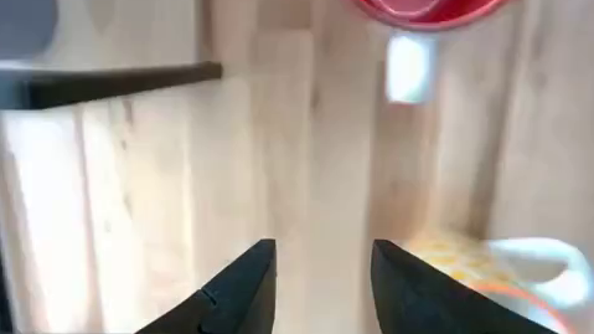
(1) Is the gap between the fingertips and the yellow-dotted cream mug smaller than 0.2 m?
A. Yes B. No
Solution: B. No
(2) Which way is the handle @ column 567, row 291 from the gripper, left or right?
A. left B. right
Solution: B. right
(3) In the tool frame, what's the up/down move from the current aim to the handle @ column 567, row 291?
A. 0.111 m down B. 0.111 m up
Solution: A. 0.111 m down
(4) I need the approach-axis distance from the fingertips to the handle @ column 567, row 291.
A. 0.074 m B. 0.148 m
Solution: B. 0.148 m
